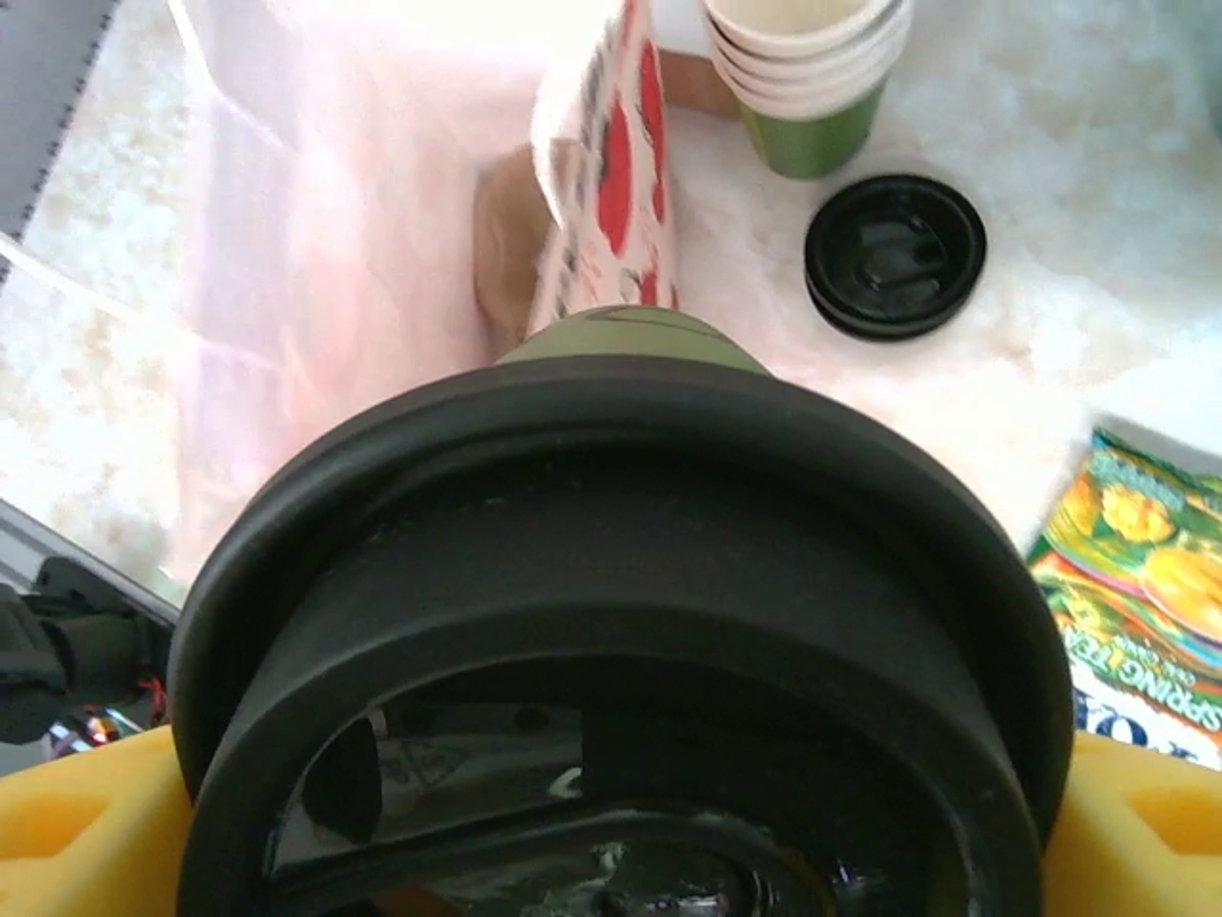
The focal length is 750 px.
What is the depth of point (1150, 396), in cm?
37.8
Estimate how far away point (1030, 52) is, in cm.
40.9
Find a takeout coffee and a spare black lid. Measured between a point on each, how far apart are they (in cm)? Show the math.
Takeout coffee: at (631, 631), depth ≈ 5.7 cm
Spare black lid: at (896, 255), depth ≈ 40.0 cm
Difference across the image ≈ 19.6 cm
Depth difference = 40.0 - 5.7 = 34.3 cm
Total distance = √(difference across the image² + depth difference²) = √(19.6² + 34.3²) = 39.5 cm
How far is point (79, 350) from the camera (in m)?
0.574
